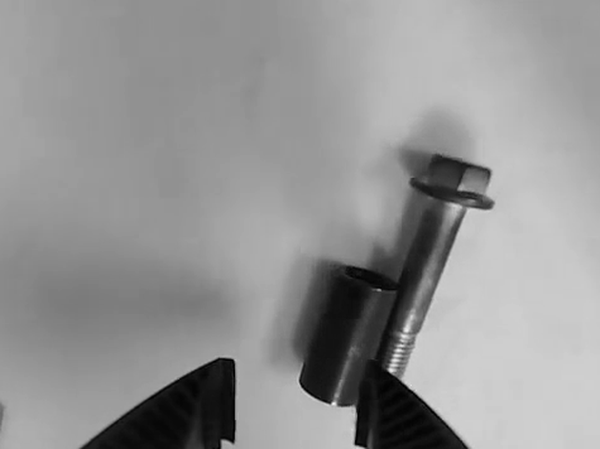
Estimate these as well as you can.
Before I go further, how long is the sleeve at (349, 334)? about 3.6 cm
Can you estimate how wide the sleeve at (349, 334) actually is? about 1.7 cm
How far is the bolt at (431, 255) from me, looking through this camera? about 14.2 cm
